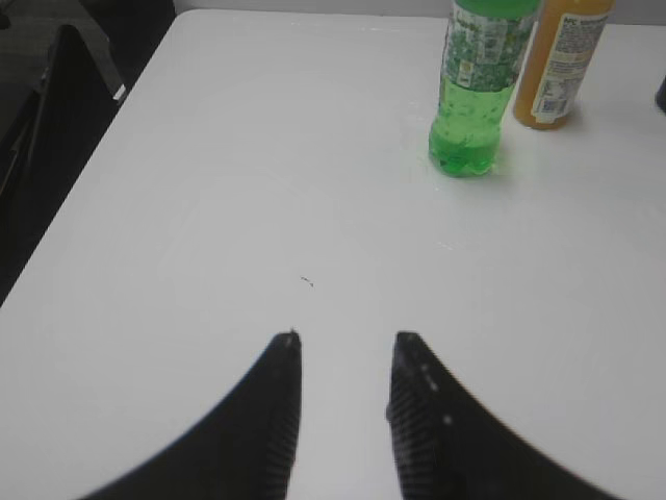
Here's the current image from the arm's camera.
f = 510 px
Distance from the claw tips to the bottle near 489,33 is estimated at 30.6 cm.
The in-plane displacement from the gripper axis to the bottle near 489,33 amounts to 10.1 cm to the right and 7.8 cm up.
